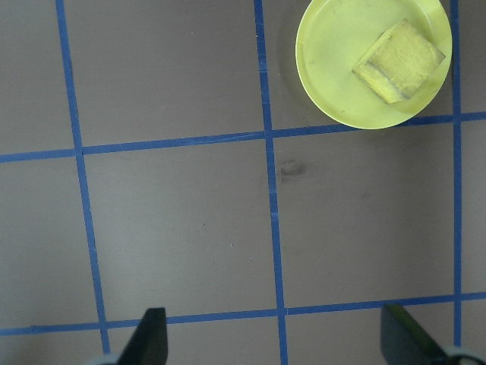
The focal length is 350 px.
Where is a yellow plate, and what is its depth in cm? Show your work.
Location: (338, 30)
Opposite edges: (297, 64), (449, 64)
Size in the image = 449 − 297 = 152 px
True size ≈ 17.7 cm
Depth = focal length × true size ÷ size in the image = 350 × 17.7 ÷ 152 = 40.8 cm
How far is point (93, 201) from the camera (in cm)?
45.4
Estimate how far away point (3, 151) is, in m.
0.45
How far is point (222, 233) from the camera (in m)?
0.46
